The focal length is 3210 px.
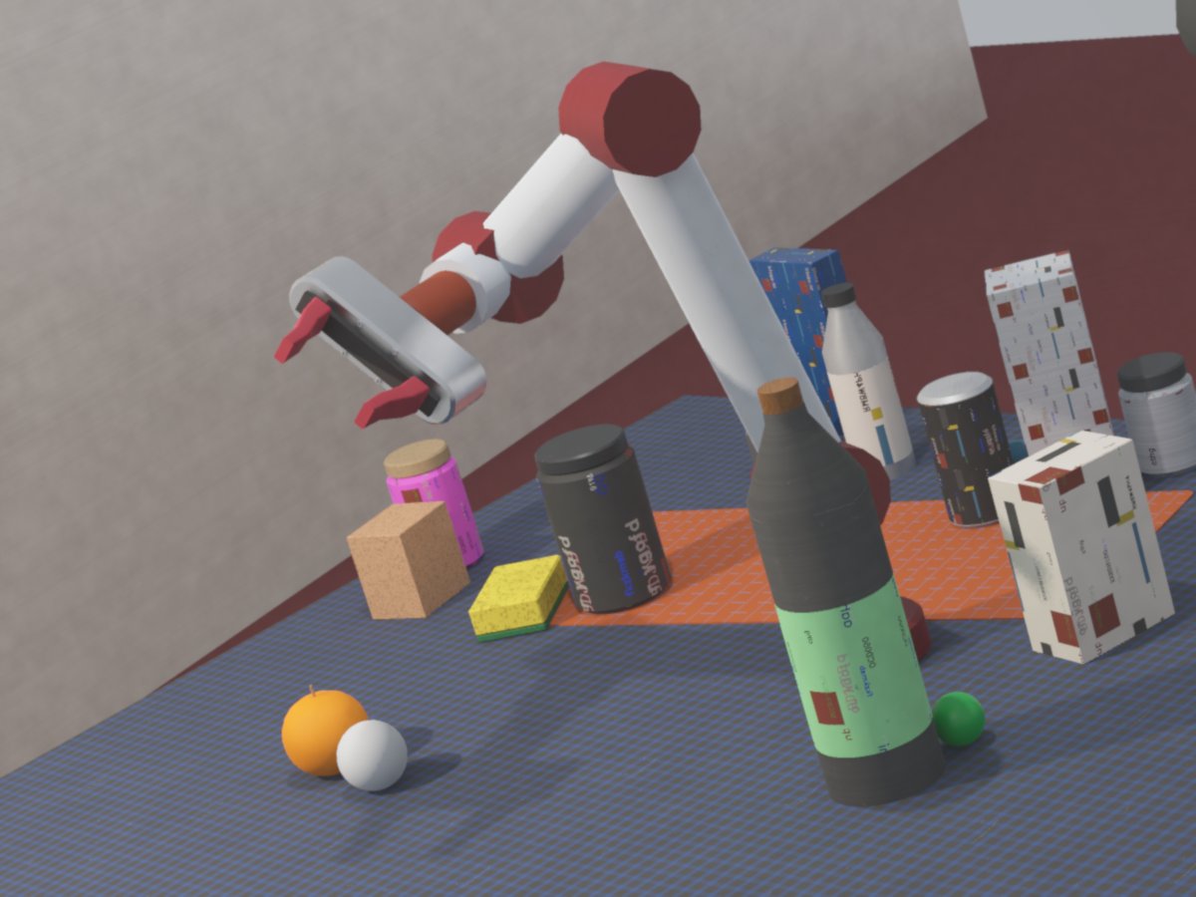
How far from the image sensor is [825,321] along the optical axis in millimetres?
3059

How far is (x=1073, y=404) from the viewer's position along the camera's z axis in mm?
2705

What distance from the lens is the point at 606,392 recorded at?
6.607 meters

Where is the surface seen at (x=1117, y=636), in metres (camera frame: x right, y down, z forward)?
(0.397, 0.143, 2.452)

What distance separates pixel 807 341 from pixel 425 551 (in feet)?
1.422

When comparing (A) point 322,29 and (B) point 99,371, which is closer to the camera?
(B) point 99,371

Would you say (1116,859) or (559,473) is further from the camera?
(559,473)

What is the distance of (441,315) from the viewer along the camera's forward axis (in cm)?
243.7

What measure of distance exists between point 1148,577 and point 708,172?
4.590 m

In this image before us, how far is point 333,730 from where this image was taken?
103.12 inches

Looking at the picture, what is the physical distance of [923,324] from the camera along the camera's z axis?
643.0 centimetres

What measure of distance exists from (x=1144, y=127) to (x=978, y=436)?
480.5 centimetres

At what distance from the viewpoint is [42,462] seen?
547.7 centimetres

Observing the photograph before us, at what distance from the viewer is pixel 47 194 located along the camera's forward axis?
5506 millimetres

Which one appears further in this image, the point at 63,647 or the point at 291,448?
the point at 291,448

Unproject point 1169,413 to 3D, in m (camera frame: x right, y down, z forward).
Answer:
(0.487, -0.030, 2.736)

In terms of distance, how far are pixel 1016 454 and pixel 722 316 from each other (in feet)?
1.575
